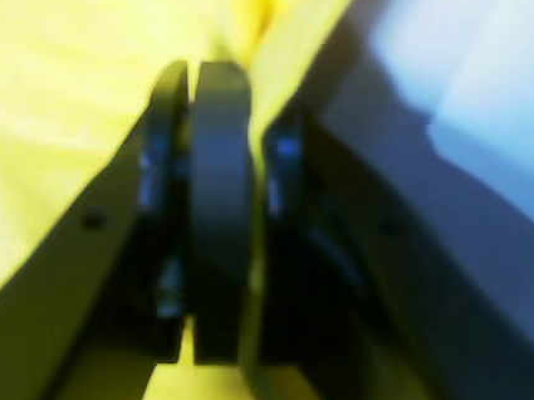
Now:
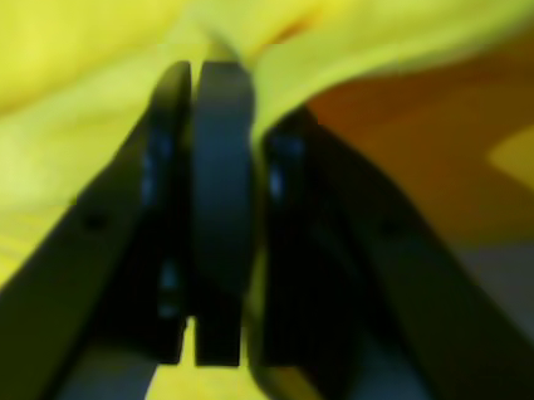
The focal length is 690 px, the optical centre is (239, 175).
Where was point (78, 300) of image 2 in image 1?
on the gripper
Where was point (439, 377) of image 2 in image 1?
on the gripper
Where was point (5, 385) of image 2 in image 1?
on the gripper
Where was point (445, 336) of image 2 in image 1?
on the gripper
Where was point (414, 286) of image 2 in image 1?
on the gripper
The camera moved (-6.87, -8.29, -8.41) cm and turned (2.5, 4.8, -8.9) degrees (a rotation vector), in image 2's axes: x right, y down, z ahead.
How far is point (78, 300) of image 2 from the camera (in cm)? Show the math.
Match in image 1: it moves with the camera, so can't triangulate
Estimated depth: about 7.2 cm
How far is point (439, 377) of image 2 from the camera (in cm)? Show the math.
Match in image 1: it moves with the camera, so can't triangulate
Estimated depth: about 6.2 cm
